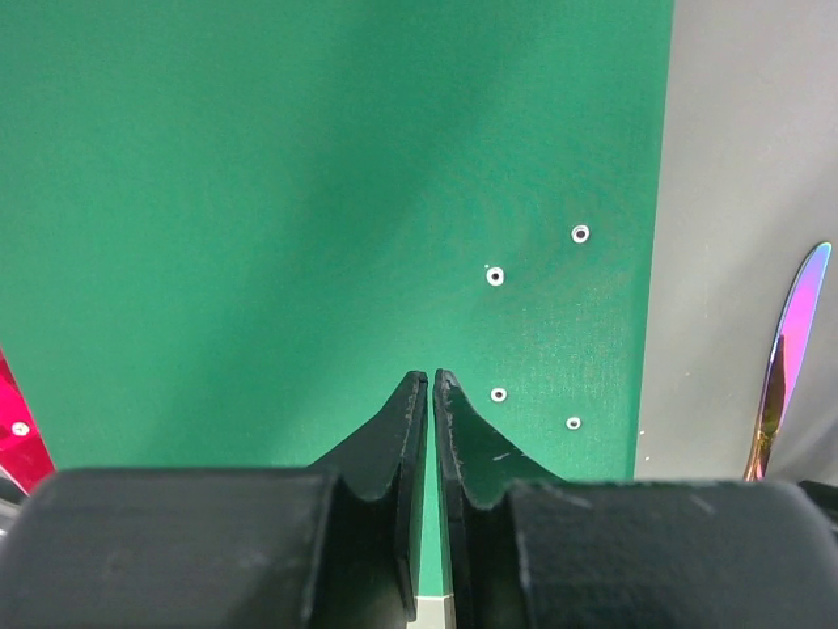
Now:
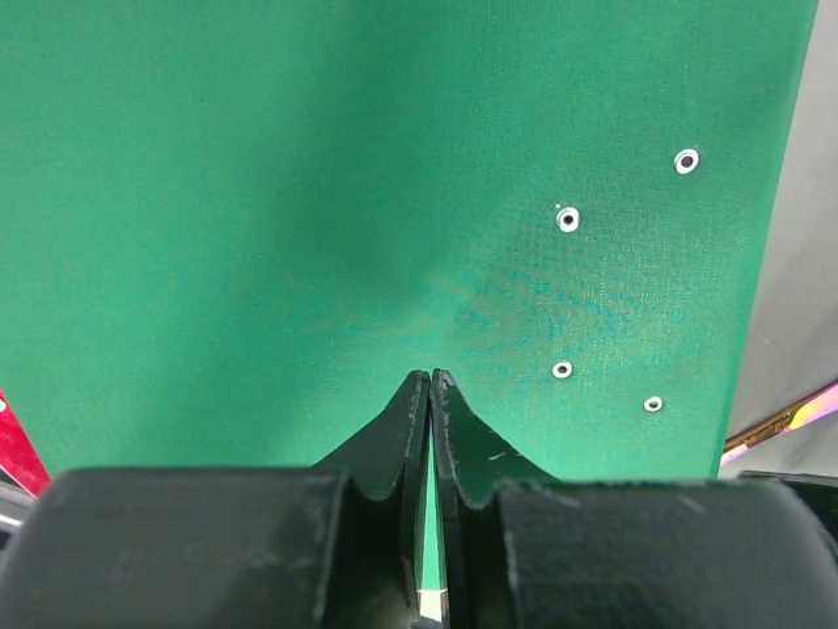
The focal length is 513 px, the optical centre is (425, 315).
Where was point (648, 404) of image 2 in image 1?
[570, 423]
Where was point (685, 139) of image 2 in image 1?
[577, 217]
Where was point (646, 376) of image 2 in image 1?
[565, 400]
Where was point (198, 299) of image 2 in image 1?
[206, 334]
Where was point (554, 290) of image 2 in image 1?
[488, 330]
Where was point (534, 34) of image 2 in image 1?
[464, 143]
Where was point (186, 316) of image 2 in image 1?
[196, 347]
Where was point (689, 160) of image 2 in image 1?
[582, 233]
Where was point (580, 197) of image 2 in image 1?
[503, 259]
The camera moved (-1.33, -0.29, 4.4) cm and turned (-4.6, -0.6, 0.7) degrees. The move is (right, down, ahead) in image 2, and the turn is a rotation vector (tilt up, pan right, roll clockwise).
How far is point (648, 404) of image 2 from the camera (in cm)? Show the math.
Match in image 1: (570, 423)
Lens distortion: small
With the camera's turn undone = (570, 423) rotated by (4.6, 0.6, -0.7) degrees = (575, 379)
Shift in x = 575 - 648 = -73 px
Pixels from centre = 575 - 425 = 150 px
Depth = (focal length * move right - pixels from centre * move ahead) / shift = (513 * (-1.33) - 150 * 4.4) / (-73) = (-682.29 - 660) / (-73) = -1342.29 / (-73) = 18.4 cm
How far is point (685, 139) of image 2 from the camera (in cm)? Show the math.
Match in image 1: (577, 217)
Lens distortion: small
With the camera's turn undone = (577, 217) rotated by (4.6, 0.6, -0.7) degrees = (584, 171)
Shift in x = 584 - 685 = -101 px
Pixels from centre = 584 - 425 = 159 px
Depth = (focal length * move right - pixels from centre * move ahead) / shift = (513 * (-1.33) - 159 * 4.4) / (-101) = (-682.29 - 699.6) / (-101) = -1381.89 / (-101) = 13.7 cm
